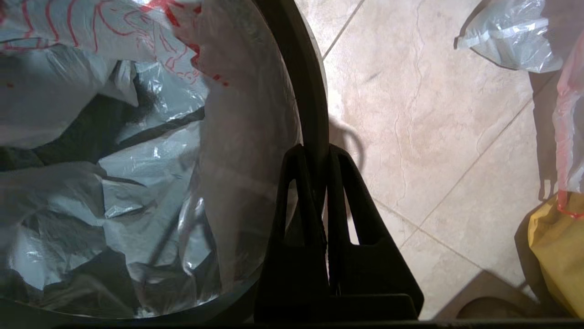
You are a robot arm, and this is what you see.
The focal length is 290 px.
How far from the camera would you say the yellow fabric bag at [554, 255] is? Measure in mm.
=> 480 mm.
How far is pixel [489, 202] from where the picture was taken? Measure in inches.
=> 20.3 in.
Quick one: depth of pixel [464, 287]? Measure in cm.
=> 57.7 cm.
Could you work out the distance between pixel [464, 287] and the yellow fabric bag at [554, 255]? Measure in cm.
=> 16.1 cm.
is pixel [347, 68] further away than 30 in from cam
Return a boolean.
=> False
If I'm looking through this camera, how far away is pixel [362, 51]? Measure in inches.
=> 16.2 in.
